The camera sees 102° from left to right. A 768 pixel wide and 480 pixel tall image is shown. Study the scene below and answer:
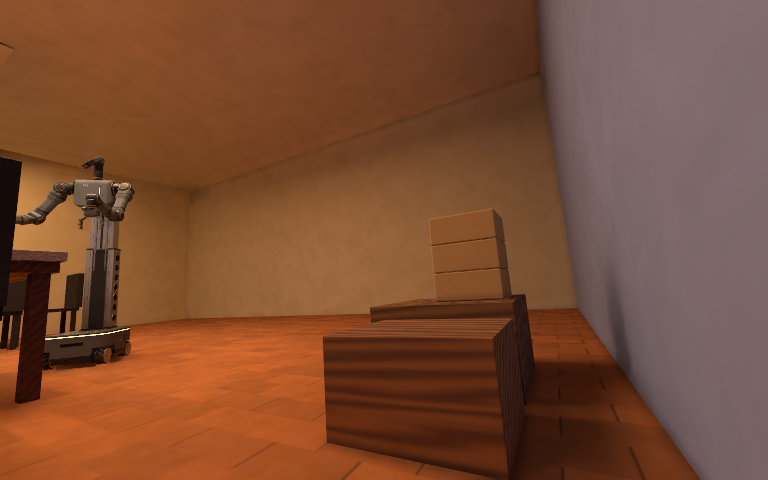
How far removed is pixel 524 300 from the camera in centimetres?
151.0

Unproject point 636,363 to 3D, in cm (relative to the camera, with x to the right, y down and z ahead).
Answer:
(86.7, 42.4, 107.4)

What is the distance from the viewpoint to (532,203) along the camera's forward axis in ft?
14.385

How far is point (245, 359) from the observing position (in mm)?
2205

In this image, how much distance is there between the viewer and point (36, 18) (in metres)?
3.154

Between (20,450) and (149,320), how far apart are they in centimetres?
769.7

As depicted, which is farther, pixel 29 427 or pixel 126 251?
pixel 126 251

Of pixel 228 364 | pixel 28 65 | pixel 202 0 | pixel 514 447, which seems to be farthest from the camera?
pixel 28 65

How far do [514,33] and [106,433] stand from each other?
4.868 meters

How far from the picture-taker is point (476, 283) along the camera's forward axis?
53.25 inches

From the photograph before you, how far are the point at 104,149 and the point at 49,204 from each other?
440.5 centimetres

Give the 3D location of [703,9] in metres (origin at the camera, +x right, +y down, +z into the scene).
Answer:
(0.398, -0.287, 0.390)

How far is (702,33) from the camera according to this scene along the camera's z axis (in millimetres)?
400

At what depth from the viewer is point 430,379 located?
779 millimetres

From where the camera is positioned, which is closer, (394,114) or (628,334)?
(628,334)

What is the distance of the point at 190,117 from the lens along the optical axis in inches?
198.35

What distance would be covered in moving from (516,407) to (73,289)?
6.584m

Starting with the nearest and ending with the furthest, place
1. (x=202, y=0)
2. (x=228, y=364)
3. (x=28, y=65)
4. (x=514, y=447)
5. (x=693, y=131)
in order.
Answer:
(x=693, y=131) → (x=514, y=447) → (x=228, y=364) → (x=202, y=0) → (x=28, y=65)

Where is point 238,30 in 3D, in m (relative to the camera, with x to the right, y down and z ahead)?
(-1.610, -2.319, 3.462)

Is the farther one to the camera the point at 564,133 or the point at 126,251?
the point at 126,251

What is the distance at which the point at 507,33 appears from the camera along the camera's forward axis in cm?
376.9

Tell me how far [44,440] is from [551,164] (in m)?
5.058

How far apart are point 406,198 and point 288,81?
2477 millimetres
